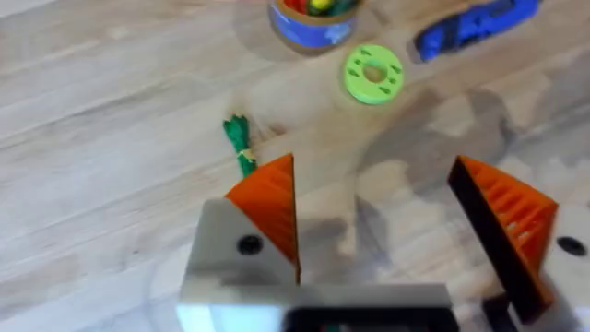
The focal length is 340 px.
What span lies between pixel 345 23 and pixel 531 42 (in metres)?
0.395

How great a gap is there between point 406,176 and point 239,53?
34.0cm

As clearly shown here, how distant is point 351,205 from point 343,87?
20.1 centimetres

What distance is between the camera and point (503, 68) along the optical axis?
597mm

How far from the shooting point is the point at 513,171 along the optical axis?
0.525m

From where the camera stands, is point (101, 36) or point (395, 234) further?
point (101, 36)

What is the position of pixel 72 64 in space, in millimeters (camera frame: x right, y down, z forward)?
(-352, -169, 537)

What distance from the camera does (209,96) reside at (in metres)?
0.535

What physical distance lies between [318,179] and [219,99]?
0.666 ft

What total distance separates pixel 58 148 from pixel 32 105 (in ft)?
0.290

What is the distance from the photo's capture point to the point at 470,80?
0.582 meters

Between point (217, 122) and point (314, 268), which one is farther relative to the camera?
point (217, 122)

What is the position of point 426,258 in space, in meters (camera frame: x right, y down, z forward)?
(0.187, 0.124, 0.469)

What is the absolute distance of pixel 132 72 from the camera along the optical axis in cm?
54.0

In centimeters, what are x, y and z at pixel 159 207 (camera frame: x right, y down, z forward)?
(-18.5, 5.2, 46.5)

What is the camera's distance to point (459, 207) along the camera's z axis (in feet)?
1.631

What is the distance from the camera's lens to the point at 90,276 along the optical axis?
1.400 feet

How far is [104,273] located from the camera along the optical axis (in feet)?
1.409

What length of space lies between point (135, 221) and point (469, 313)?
0.466 metres

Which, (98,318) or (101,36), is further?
(101,36)

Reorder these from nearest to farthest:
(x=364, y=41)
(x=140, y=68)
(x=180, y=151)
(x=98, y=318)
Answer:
(x=98, y=318)
(x=180, y=151)
(x=140, y=68)
(x=364, y=41)

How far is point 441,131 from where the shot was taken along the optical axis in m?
0.541

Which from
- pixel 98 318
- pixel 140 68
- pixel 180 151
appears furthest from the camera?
pixel 140 68
